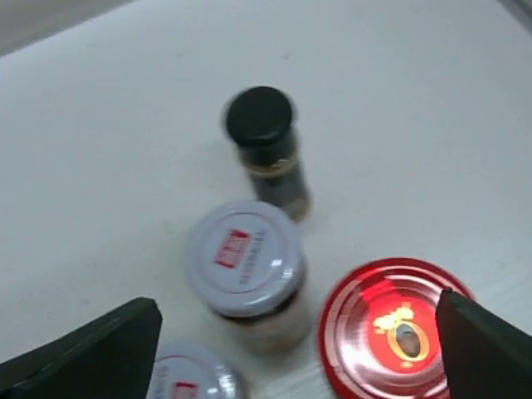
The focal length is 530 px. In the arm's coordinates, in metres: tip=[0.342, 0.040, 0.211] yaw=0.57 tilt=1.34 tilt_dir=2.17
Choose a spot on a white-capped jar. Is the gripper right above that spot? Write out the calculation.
White-capped jar: at (245, 262)
Where the gripper would land: (322, 365)
Offset right in the image ≈ -0.042 m
Offset up in the image ≈ 0.060 m
Image right, in the arm's axes = (cos(yaw), sin(yaw)) = (cos(0.57), sin(0.57)) = (0.842, 0.540)
Image up, in the arm's axes = (-sin(yaw), cos(yaw)) = (-0.540, 0.842)
Move = offset right * image right + offset up * image up = -0.042 * (0.842, 0.540) + 0.060 * (-0.540, 0.842) = (-0.068, 0.028) m
New position = tip + move = (0.342, 0.040) + (-0.068, 0.028) = (0.274, 0.068) m
Length of the move = sqrt((-0.068)^2 + 0.028^2) = 0.074 m
Lined up (within 0.02 m)? 0.074 >= 0.02, so no
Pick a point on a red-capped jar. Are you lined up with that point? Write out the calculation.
Red-capped jar: at (378, 334)
Where the gripper would land: (322, 365)
Offset right in the image ≈ 0.023 m
Offset up in the image ≈ 0.012 m
Image right, in the arm's axes = (cos(yaw), sin(yaw)) = (cos(0.57), sin(0.57)) = (0.842, 0.540)
Image up, in the arm's axes = (-sin(yaw), cos(yaw)) = (-0.540, 0.842)
Move = offset right * image right + offset up * image up = 0.023 * (0.842, 0.540) + 0.012 * (-0.540, 0.842) = (0.013, 0.023) m
New position = tip + move = (0.342, 0.040) + (0.013, 0.023) = (0.355, 0.063) m
Length of the move = sqrt(0.013^2 + 0.023^2) = 0.026 m
Lined up (within 0.02 m)? 0.026 >= 0.02, so no
